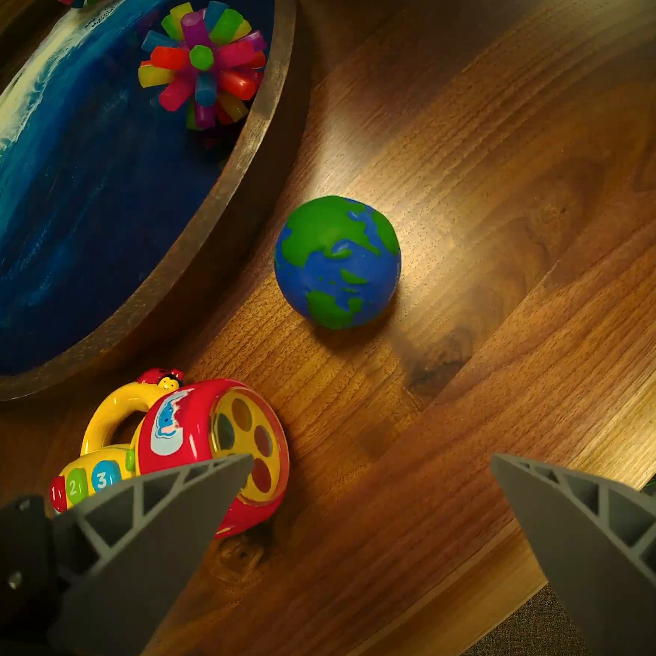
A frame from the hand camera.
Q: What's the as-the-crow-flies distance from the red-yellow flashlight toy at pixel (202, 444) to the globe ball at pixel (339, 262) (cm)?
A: 9.6cm.
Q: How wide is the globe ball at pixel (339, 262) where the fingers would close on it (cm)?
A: 6.0cm.
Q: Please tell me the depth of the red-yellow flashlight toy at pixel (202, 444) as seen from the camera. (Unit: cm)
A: 14.7cm.
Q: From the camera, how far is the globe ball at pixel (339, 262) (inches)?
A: 6.1in.
